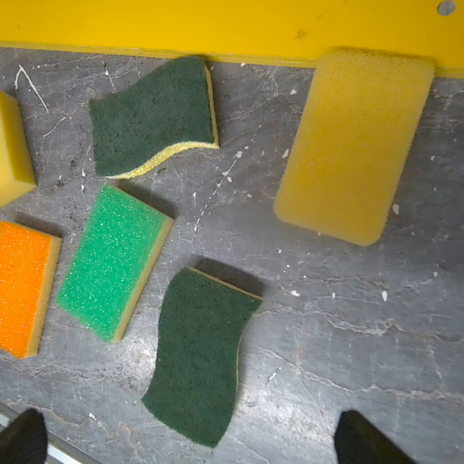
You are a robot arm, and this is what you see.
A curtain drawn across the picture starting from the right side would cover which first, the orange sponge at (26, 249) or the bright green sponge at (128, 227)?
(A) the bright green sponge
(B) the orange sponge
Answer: A
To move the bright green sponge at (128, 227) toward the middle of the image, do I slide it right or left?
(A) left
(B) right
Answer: B
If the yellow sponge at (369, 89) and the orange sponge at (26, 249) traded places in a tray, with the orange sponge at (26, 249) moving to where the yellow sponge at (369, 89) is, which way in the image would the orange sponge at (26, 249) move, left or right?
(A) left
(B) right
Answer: B
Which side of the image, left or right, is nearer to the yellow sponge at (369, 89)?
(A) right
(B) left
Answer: A
